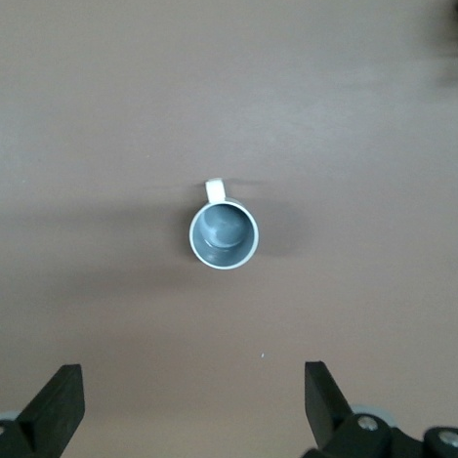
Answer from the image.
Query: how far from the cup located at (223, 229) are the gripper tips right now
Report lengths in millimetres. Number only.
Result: 381
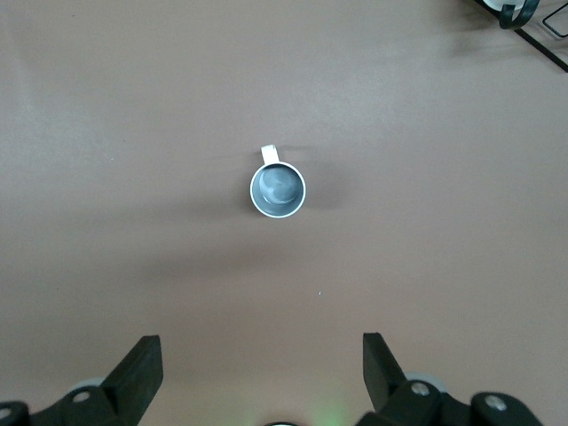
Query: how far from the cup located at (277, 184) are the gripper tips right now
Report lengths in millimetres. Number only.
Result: 439
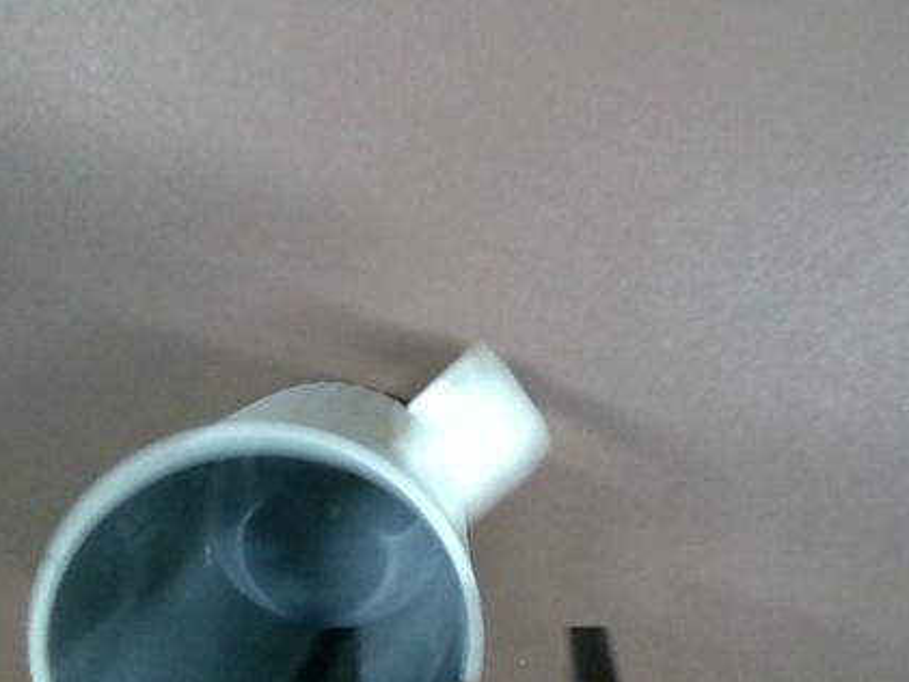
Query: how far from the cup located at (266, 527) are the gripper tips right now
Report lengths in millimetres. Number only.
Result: 86
